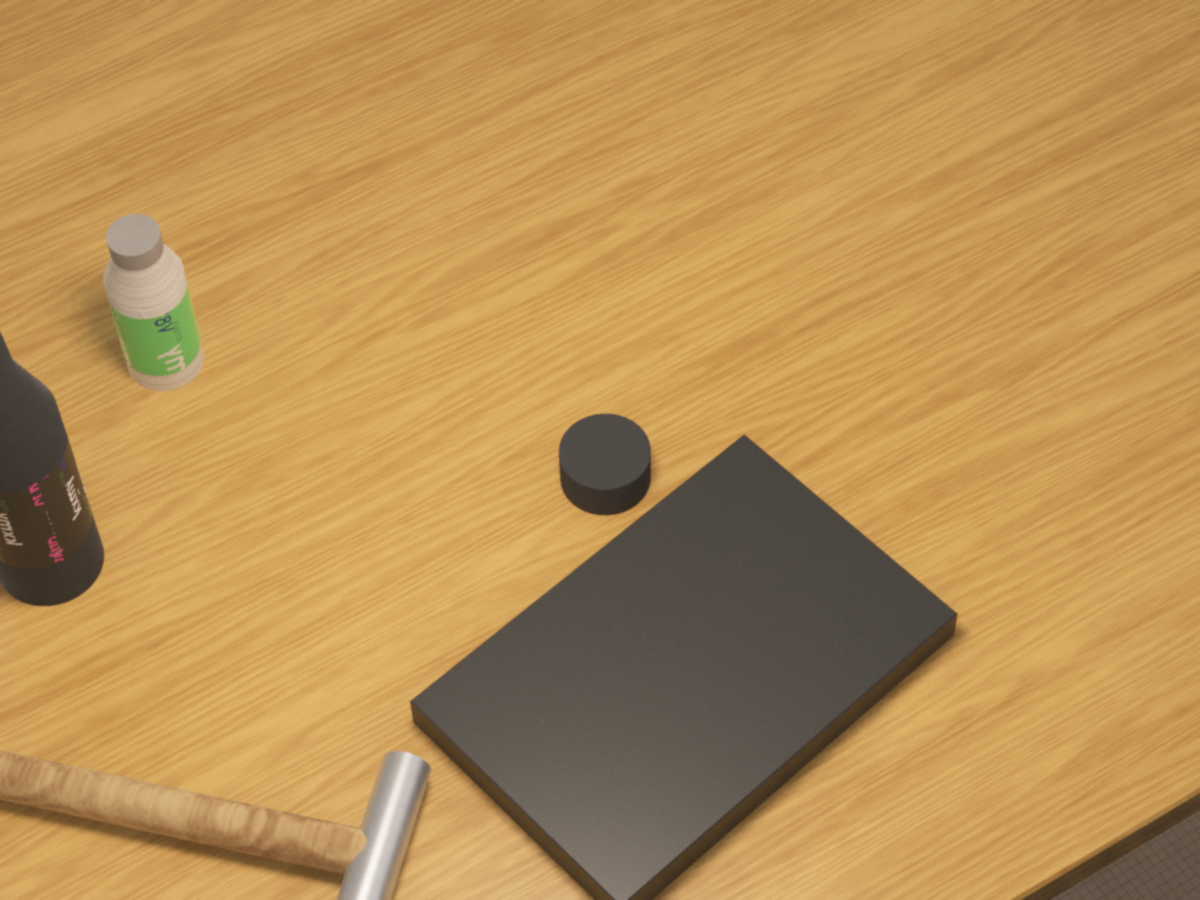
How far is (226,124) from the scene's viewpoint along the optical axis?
5.465 feet

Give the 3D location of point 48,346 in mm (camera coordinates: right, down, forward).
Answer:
(-327, -61, 1569)

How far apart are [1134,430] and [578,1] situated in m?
0.471

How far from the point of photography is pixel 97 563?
147.1 centimetres

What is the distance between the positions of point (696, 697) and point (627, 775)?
5.9 centimetres

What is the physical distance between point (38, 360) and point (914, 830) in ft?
1.922

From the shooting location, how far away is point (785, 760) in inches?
54.19

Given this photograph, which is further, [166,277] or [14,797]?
[166,277]

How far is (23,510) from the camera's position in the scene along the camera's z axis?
138.8 cm

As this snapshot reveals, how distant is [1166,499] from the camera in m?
1.493

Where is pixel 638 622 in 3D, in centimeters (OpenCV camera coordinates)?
(2.1, 9.3, 142.5)

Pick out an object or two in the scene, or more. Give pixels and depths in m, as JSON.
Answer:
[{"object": "bottle", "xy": [151, 305], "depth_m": 1.483}, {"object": "cap", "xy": [605, 464], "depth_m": 1.481}]

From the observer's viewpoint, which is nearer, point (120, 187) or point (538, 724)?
point (538, 724)

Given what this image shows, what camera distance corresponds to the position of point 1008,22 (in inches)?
67.02

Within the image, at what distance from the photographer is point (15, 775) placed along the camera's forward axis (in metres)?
1.380

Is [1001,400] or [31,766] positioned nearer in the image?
[31,766]

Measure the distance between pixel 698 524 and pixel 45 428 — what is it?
358mm

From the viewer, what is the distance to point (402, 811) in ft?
4.478
